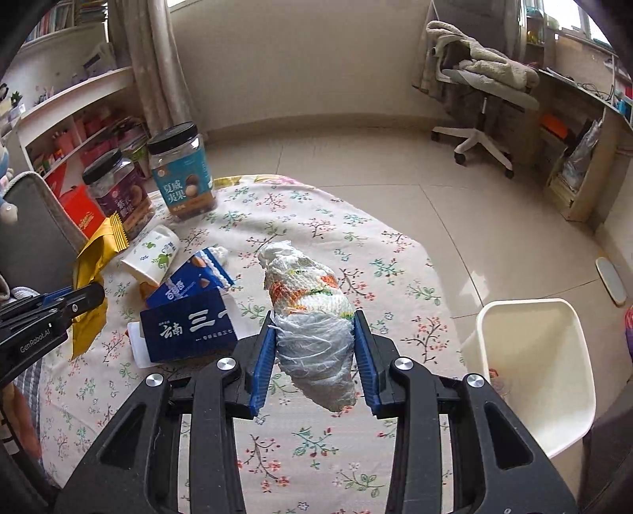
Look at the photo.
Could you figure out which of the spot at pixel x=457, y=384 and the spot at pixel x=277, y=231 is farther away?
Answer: the spot at pixel x=277, y=231
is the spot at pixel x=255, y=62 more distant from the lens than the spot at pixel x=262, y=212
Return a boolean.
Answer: true
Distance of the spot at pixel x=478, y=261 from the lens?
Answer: 63.6 centimeters
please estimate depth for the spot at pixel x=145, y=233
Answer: 38.3 centimeters
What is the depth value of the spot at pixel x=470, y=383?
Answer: 6.2 centimeters
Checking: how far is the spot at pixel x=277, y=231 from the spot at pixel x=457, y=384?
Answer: 31.9 centimeters
